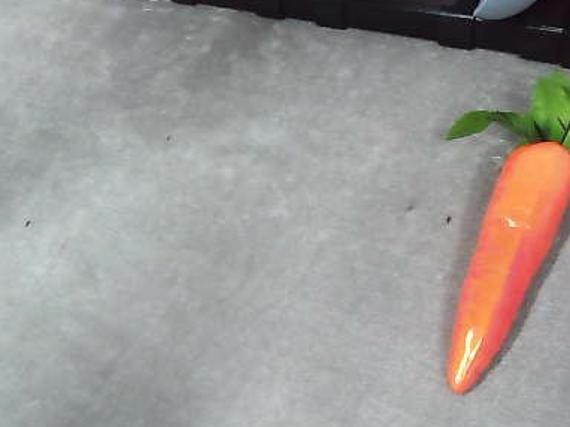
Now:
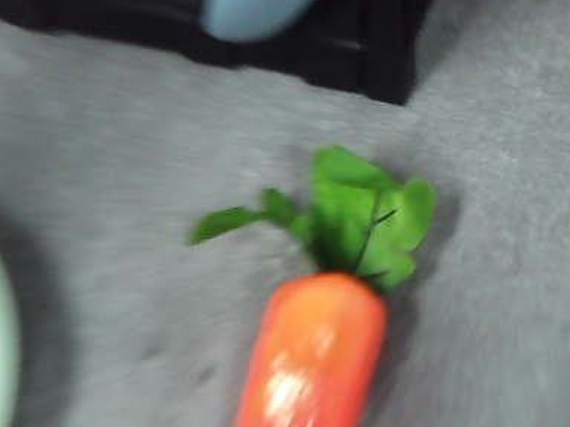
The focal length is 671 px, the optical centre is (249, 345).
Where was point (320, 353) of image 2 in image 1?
[538, 183]
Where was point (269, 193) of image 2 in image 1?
[500, 110]
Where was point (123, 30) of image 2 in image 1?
[396, 25]
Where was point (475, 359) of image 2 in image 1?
out of view
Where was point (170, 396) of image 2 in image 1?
[424, 230]
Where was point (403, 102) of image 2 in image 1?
out of view
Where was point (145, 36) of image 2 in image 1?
[411, 29]
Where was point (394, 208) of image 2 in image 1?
out of view
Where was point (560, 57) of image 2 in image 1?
out of view
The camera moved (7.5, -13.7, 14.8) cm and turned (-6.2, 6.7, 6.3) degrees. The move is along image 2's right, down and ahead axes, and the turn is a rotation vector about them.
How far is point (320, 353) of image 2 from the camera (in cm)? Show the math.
Match in image 1: (538, 183)
Lens distortion: small
Corrected for the turn = (538, 183) rotated by (6.2, -6.7, -6.3) degrees = (434, 86)
Parallax in y = 86 - 353 = -267 px
Pixels from centre = 86 - 345 = -259 px
Depth = (focal length * move down - pixels from centre * move ahead) / parallax = (671 * (-13.7) - (-259) * 14.8) / (-267) = (-9192.7 - (-3833.2)) / (-267) = -5359.5 / (-267) = 20.1 cm
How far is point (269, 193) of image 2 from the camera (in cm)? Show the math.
Match in image 1: (500, 110)
Lens distortion: small
Corrected for the turn = (500, 110) rotated by (6.2, -6.7, -6.3) degrees = (392, 12)
Parallax in y = 12 - 193 = -181 px
Pixels from centre = 12 - 345 = -333 px
Depth = (focal length * move down - pixels from centre * move ahead) / parallax = (671 * (-13.7) - (-333) * 14.8) / (-181) = (-9192.7 - (-4928.4)) / (-181) = -4264.3 / (-181) = 23.6 cm
